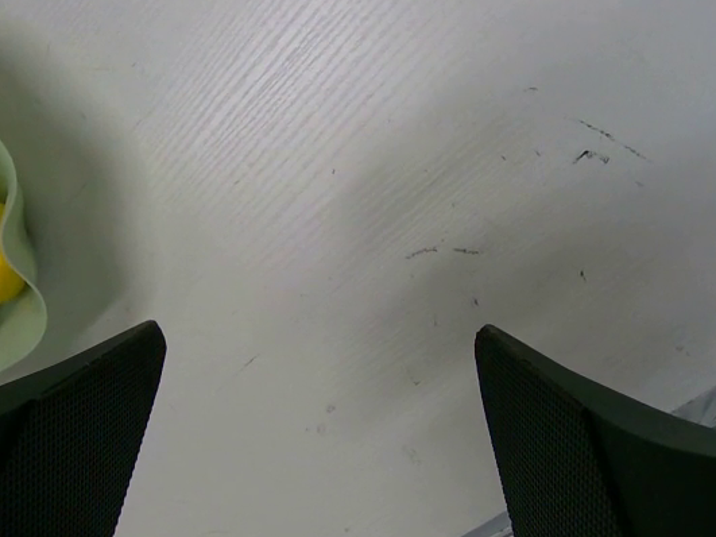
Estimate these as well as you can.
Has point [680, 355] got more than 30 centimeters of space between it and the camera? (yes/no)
No
